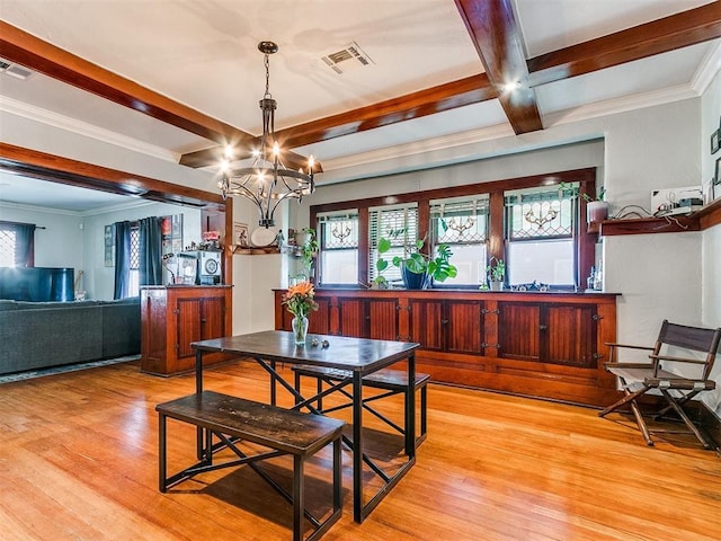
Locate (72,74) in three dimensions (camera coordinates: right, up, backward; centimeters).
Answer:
(-214, 145, -281)

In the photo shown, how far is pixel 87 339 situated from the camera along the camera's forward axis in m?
5.13

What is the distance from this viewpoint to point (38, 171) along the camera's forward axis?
12.6 ft

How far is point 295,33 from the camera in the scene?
255 cm

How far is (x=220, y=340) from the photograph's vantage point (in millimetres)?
2744

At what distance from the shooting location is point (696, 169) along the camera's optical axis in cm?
328

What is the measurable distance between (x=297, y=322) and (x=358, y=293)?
229 cm

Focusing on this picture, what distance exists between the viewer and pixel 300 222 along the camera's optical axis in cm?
625

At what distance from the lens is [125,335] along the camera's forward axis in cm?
560

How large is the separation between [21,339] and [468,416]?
5150mm

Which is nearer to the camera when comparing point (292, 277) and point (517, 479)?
point (517, 479)

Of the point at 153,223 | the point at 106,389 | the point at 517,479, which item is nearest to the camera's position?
the point at 517,479

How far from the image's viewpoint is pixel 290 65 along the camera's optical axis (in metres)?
2.94

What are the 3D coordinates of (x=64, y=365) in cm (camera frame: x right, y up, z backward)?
(-398, -128, -509)

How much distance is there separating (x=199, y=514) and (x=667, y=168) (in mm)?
4415

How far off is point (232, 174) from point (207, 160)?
2402mm

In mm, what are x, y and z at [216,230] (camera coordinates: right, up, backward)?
(-2149, 598, -5656)

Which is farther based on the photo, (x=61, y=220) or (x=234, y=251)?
(x=61, y=220)

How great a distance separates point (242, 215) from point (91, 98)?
253 centimetres

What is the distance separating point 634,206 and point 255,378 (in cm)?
437

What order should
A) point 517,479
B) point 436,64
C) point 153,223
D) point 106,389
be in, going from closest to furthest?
point 517,479 < point 436,64 < point 106,389 < point 153,223

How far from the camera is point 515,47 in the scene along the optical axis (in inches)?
97.0

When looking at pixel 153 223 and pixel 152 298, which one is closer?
pixel 152 298
